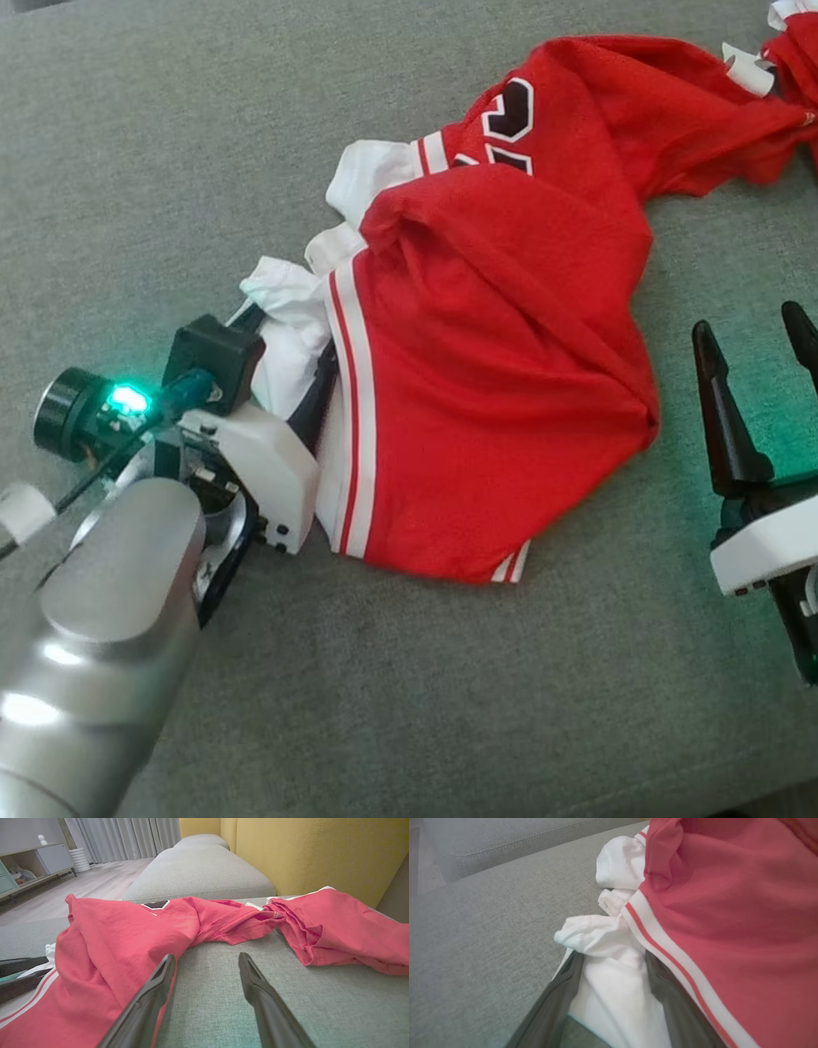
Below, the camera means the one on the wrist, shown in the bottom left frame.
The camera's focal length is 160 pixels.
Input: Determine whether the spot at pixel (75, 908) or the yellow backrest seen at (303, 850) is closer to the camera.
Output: The spot at pixel (75, 908)
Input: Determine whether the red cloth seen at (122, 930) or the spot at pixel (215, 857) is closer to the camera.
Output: The red cloth seen at (122, 930)
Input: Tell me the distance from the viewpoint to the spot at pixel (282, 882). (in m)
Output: 0.536 metres
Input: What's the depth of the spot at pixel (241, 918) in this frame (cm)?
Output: 19.6 centimetres
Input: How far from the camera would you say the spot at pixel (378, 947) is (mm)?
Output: 145 millimetres
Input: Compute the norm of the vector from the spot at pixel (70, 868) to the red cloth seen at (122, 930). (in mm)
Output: 3048 millimetres
